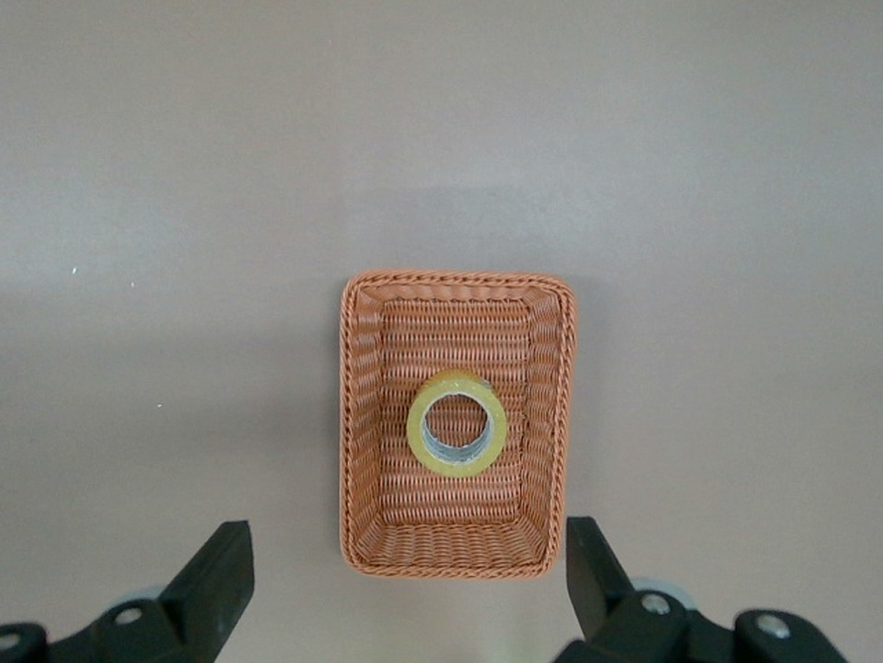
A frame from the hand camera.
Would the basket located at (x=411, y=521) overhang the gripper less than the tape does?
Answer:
no
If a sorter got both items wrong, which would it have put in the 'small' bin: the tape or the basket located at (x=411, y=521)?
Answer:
the basket
